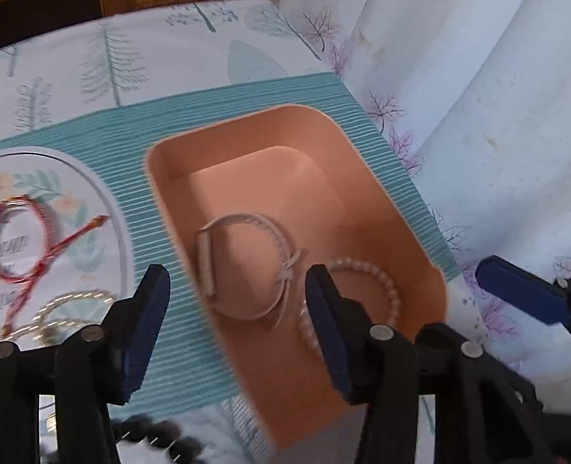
(1) The tabletop at (x=153, y=64) or the point at (x=195, y=286), farther from camera?
Solution: tabletop at (x=153, y=64)
(2) Locate a pink tray with one point.
Solution: (x=394, y=218)
